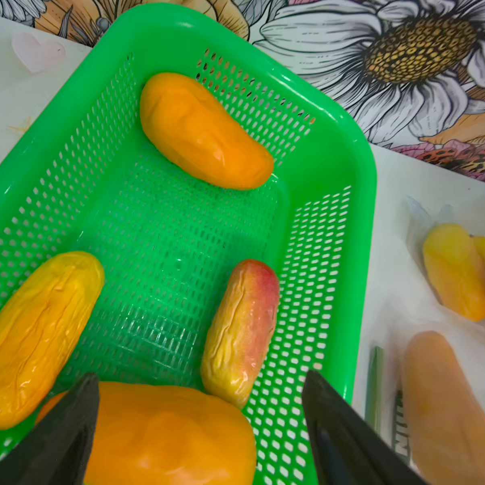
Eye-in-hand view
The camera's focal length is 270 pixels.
Input: Gripper fingertips — closer to the green basket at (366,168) or the red-yellow mango?
Output: the red-yellow mango
